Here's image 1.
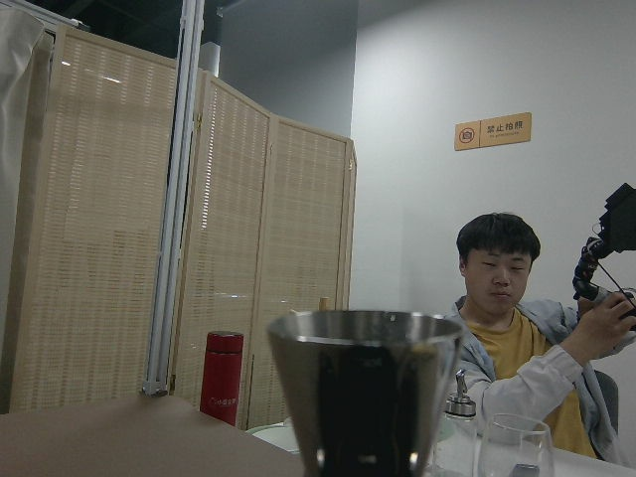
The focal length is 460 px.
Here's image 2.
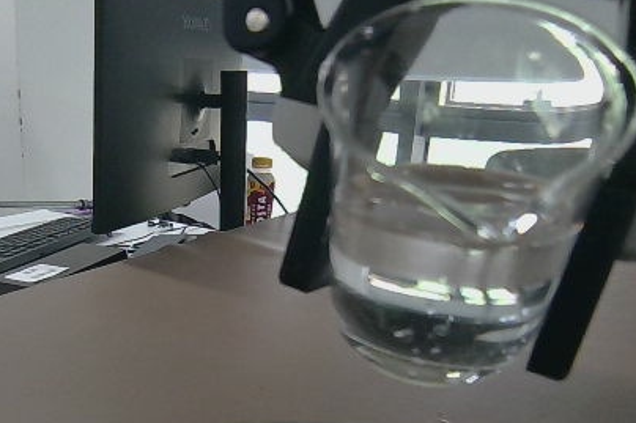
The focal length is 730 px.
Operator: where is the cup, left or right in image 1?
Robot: Right.
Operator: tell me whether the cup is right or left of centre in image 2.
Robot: Right.
